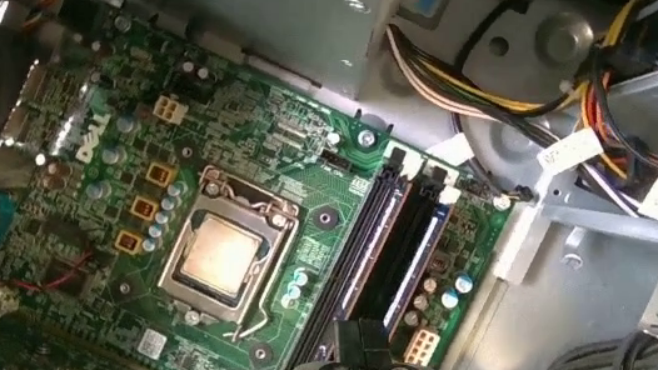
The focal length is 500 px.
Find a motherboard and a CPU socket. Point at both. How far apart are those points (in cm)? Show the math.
Motherboard: at (203, 214), depth ≈ 23.9 cm
CPU socket: at (239, 229), depth ≈ 23.9 cm
Offset across the image ≈ 1.9 cm
Depth offset = 23.9 - 23.9 = 0.0 cm
Straight-line distance = √(offset across the image² + depth offset²) = √(1.9² + 0.0²) = 1.9 cm
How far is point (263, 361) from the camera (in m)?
0.245
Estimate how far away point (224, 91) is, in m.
0.242
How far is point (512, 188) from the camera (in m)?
0.248
